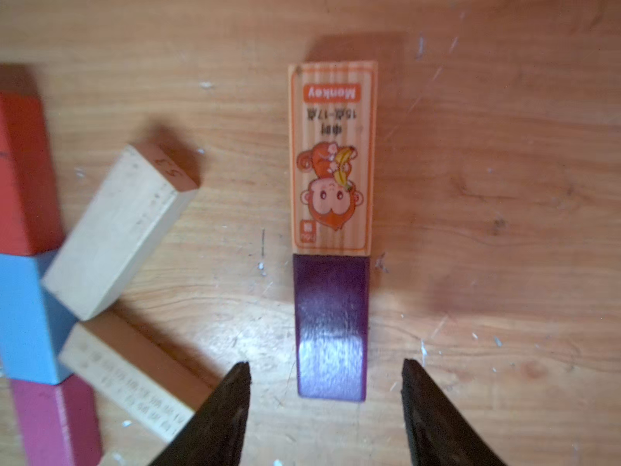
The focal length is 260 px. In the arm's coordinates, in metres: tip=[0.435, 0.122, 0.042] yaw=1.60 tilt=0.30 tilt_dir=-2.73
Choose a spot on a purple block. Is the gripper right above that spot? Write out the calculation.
Purple block: pixel (331, 322)
Going straight down, the gripper lands at: (330, 363)
Error right in the picture ≈ 0.000 m
Error up in the picture ≈ 0.016 m
Picture right, in the arm's axes = (cos(yaw), sin(yaw)) = (cos(1.60), sin(1.60)) = (-0.029, 1.000)
Picture up, in the arm's axes = (-sin(yaw), cos(yaw)) = (-1.000, -0.029)
Move = error right · picture right + error up · picture up = 0.000 · (-0.029, 1.000) + 0.016 · (-1.000, -0.029) = (-0.016, 0.000) m
New position = tip + move = (0.435, 0.122) + (-0.016, 0.000) = (0.419, 0.122) m
Length of the move = √((-0.016)² + 0.000²) = 0.016 m
Lined up (within 0.02 m)? 0.016 < 0.02, so yes
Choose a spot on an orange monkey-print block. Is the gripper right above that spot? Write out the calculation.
Orange monkey-print block: pixel (332, 157)
Going straight down, the gripper lands at: (330, 363)
Error right in the picture ≈ 0.000 m
Error up in the picture ≈ 0.072 m
Picture right, in the arm's axes = (cos(yaw), sin(yaw)) = (cos(1.60), sin(1.60)) = (-0.029, 1.000)
Picture up, in the arm's axes = (-sin(yaw), cos(yaw)) = (-1.000, -0.029)
Move = error right · picture right + error up · picture up = 0.000 · (-0.029, 1.000) + 0.072 · (-1.000, -0.029) = (-0.072, -0.002) m
New position = tip + move = (0.435, 0.122) + (-0.072, -0.002) = (0.363, 0.120) m
Length of the move = √((-0.072)² + (-0.002)²) = 0.072 m
Lined up (within 0.02 m)? 0.072 ≥ 0.02, so no
